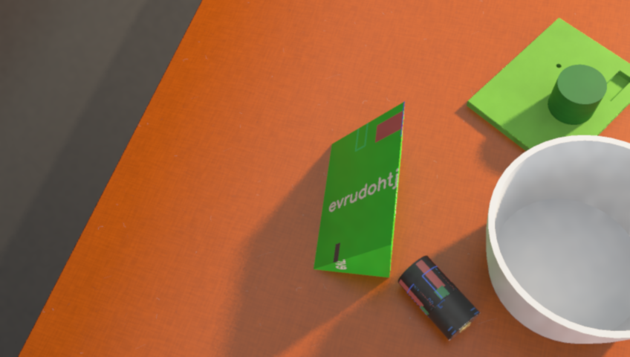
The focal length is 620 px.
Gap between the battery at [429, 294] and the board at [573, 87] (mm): 142 mm
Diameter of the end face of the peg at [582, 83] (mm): 41 mm
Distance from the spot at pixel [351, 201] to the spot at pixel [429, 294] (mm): 99 mm
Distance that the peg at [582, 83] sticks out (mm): 35 mm
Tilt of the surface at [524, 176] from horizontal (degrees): 82°
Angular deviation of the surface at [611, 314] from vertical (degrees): 90°
